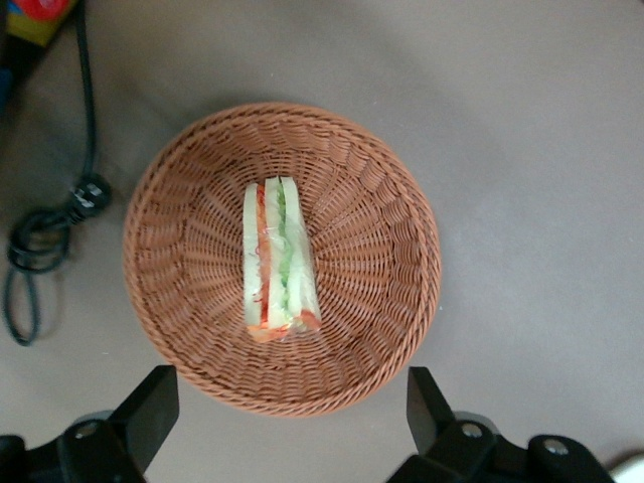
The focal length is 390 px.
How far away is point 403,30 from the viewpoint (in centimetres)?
35.5

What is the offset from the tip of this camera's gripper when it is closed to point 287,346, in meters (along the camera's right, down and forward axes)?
(-0.027, 0.053, 0.248)

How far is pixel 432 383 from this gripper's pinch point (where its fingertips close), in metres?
0.06

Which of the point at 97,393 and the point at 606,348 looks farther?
the point at 97,393

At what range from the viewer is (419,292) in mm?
348

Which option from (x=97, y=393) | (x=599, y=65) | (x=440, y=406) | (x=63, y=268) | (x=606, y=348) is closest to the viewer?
(x=440, y=406)

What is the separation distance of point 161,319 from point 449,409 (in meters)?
0.34

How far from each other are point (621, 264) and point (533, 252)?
0.270ft

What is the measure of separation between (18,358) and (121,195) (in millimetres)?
250

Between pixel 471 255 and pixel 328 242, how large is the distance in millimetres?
143

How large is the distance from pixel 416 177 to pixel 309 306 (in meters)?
0.17

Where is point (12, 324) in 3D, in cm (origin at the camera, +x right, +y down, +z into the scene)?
(-36.9, 9.2, 45.9)

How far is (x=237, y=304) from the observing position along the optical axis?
0.41 meters

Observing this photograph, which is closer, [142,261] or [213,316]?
[142,261]

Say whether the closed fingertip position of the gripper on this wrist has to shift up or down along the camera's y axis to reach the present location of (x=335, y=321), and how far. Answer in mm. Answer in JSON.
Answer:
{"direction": "down", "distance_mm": 24}

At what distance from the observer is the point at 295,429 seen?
44.6 centimetres

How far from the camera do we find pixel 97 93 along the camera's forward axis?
0.40 meters

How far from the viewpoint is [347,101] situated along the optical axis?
371 millimetres

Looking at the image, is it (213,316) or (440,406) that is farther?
(213,316)

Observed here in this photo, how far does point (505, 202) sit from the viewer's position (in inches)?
14.73

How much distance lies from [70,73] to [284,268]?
0.31 m

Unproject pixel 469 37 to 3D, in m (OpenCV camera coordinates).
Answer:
(0.131, -0.189, 0.351)

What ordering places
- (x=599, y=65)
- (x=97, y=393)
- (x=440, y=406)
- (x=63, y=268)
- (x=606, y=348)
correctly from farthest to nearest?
1. (x=97, y=393)
2. (x=63, y=268)
3. (x=606, y=348)
4. (x=599, y=65)
5. (x=440, y=406)

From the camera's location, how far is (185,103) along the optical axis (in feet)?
1.27

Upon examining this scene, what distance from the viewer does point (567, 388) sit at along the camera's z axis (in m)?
0.40

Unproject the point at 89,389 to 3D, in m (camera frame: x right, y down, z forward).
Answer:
(-0.284, 0.173, 0.467)

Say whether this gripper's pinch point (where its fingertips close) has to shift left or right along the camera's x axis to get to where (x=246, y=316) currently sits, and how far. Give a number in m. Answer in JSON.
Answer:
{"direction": "left", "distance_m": 0.045}
